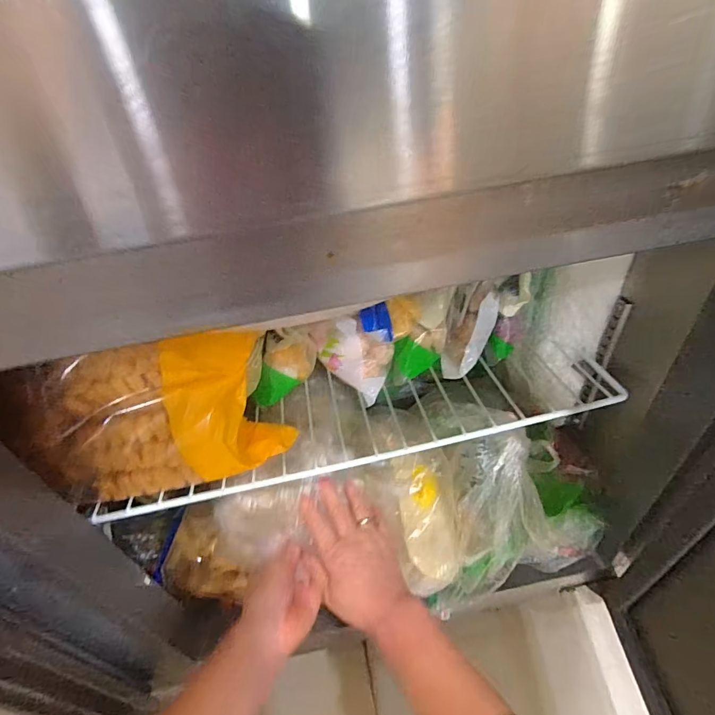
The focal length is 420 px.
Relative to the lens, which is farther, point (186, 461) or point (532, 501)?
point (532, 501)

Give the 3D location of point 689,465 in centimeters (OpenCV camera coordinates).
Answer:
(29.5, 9.6, 37.1)

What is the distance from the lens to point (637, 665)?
1.548 ft

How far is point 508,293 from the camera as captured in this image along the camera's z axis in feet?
1.594

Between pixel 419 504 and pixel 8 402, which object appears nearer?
pixel 8 402

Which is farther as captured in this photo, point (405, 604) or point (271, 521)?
point (271, 521)

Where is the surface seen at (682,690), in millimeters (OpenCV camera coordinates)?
(328, 337, 422)

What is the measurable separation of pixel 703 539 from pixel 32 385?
0.586 m

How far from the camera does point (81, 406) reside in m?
0.382

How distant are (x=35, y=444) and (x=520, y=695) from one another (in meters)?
0.700

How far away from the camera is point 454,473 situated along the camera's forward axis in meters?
0.502

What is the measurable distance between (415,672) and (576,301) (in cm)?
38.7

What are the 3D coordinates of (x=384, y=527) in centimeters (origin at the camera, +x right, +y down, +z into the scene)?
(3.0, 18.7, 46.1)

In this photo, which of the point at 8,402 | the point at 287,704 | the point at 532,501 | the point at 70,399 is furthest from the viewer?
the point at 287,704

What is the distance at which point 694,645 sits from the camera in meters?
0.415

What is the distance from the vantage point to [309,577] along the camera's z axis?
0.455 m

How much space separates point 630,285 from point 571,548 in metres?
0.321

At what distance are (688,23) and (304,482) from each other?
2.032 meters

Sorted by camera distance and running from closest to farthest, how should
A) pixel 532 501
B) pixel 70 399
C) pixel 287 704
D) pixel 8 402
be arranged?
pixel 8 402 → pixel 70 399 → pixel 532 501 → pixel 287 704

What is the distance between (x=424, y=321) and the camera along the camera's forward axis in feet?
1.572

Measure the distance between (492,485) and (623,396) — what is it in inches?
6.40

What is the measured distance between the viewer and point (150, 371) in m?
0.391

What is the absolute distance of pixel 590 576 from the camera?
0.551 meters
